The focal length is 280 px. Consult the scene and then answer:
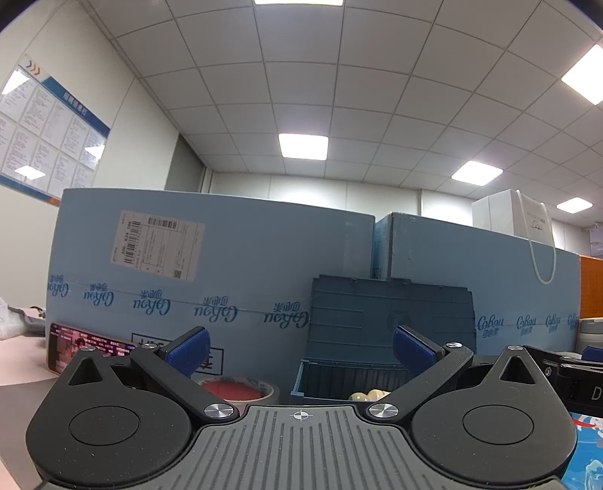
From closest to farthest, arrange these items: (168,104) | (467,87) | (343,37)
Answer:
(343,37) < (467,87) < (168,104)

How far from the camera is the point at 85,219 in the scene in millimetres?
310

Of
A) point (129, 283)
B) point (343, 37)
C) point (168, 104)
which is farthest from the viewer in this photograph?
point (168, 104)

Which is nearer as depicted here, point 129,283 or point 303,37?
point 129,283

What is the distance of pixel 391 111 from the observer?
233.6 cm

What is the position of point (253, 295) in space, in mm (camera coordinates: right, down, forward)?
(-58, 42, 332)

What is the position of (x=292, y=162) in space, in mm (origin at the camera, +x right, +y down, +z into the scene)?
(-141, -1366, 3739)

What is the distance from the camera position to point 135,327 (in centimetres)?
31.0

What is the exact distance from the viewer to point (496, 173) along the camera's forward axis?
2.976m

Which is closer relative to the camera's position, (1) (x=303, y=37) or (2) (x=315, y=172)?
(1) (x=303, y=37)

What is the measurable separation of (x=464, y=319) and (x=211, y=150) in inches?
152.94

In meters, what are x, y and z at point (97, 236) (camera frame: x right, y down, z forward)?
(-0.281, -0.034, 0.311)

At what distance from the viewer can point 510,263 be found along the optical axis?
13.33 inches

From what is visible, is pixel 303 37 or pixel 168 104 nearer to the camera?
pixel 303 37

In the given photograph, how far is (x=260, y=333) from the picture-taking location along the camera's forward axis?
1.076 ft

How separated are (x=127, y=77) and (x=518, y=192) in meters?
2.858

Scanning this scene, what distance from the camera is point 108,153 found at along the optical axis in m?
1.866

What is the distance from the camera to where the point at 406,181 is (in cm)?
384.6

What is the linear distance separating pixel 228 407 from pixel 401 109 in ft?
9.246

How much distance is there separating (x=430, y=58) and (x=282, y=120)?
1.674 meters

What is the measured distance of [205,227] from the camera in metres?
0.332

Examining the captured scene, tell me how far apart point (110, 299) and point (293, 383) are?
264mm

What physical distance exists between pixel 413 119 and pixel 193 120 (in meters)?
2.397
